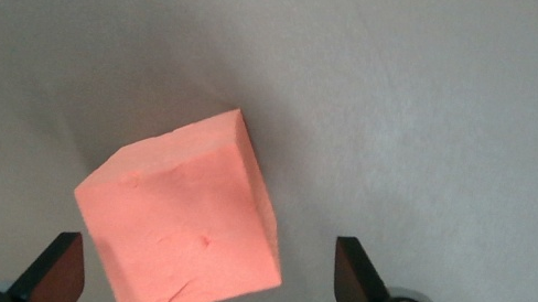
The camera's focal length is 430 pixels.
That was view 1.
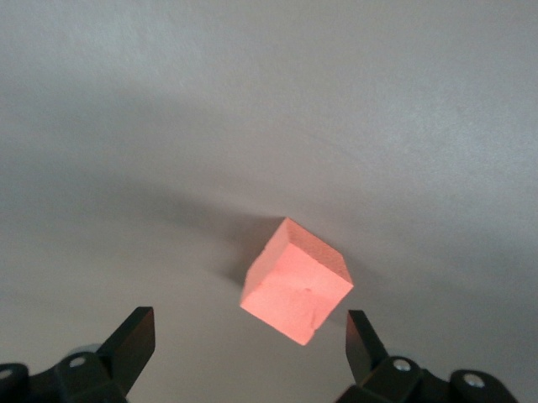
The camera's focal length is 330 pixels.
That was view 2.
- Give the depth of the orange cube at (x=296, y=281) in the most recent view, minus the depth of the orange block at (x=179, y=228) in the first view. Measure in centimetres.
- 7.6 cm.
